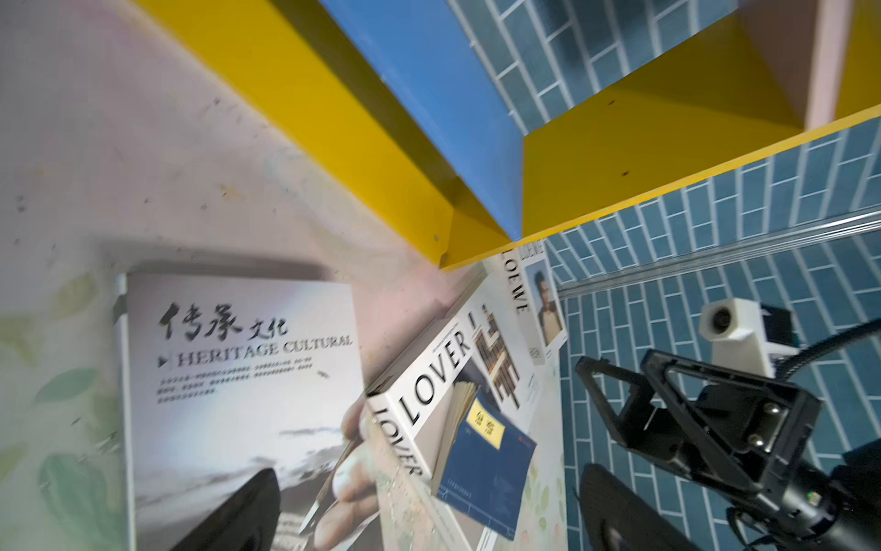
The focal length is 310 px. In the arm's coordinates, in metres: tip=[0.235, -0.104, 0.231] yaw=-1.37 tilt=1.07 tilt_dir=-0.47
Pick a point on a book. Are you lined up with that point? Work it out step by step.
Book: pixel (243, 385)
Where the gripper would land if lowered vertically: (220, 437)
Error right in the picture ≈ 0.010 m
Error up in the picture ≈ 0.032 m
Picture right, in the arm's axes = (cos(yaw), sin(yaw)) = (cos(-1.37), sin(-1.37)) = (0.199, -0.980)
Picture up, in the arm's axes = (-sin(yaw), cos(yaw)) = (0.980, 0.199)
Move = error right × picture right + error up × picture up = 0.010 × (0.199, -0.980) + 0.032 × (0.980, 0.199) = (0.033, -0.003) m
Goal = tip + move = (0.235, -0.104) + (0.033, -0.003) = (0.268, -0.107) m
Length of the move = √(0.033² + (-0.003)²) = 0.033 m
Lined up (within 0.02 m)? 0.033 ≥ 0.02, so no
